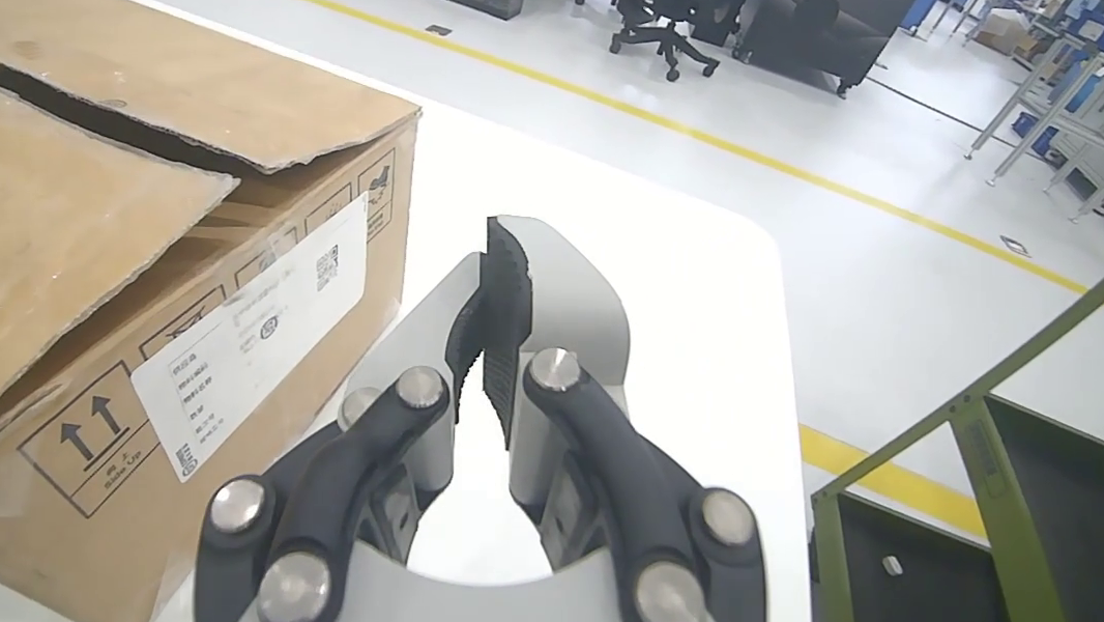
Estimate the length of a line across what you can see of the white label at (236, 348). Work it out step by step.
Actual size: about 12.2 cm
Edges: (155, 430), (367, 218)
Apparent size = sqrt((367 - 155)^2 + (430 - 218)^2) = 300 px
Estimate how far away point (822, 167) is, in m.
2.188
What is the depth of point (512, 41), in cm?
254.2
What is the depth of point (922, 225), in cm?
198.8
